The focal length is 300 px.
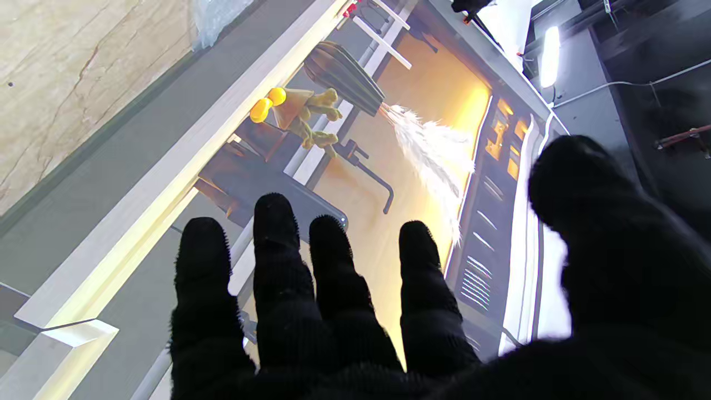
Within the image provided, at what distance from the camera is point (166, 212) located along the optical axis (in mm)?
431

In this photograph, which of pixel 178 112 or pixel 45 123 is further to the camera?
pixel 178 112

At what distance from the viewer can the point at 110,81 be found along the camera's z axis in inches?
14.03

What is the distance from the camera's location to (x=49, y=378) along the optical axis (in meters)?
0.330

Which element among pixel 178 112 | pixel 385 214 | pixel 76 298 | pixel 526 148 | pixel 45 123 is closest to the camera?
pixel 45 123

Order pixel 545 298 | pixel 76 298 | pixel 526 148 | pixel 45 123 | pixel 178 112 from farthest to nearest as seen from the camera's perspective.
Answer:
pixel 526 148 > pixel 545 298 > pixel 178 112 > pixel 76 298 > pixel 45 123

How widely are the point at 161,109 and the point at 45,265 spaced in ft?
0.841

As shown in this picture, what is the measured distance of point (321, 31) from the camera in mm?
673

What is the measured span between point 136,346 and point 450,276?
55.8cm

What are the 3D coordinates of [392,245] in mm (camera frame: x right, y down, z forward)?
(76, 91, 603)

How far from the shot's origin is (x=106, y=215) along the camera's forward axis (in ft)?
1.305

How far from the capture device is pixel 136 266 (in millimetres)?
397

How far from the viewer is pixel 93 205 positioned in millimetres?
394

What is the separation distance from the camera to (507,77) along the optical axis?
1047mm

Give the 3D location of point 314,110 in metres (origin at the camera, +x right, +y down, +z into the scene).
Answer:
(-0.080, -0.176, 0.599)

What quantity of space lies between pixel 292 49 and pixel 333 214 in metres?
0.351

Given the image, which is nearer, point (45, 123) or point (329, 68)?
point (45, 123)

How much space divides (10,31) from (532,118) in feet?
3.993

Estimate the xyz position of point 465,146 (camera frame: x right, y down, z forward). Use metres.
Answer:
(0.298, -0.141, 0.816)

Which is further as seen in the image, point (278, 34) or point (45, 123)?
point (278, 34)

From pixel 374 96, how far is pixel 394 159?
0.509 ft

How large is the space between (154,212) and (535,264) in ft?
2.914

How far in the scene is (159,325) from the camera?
1.288ft
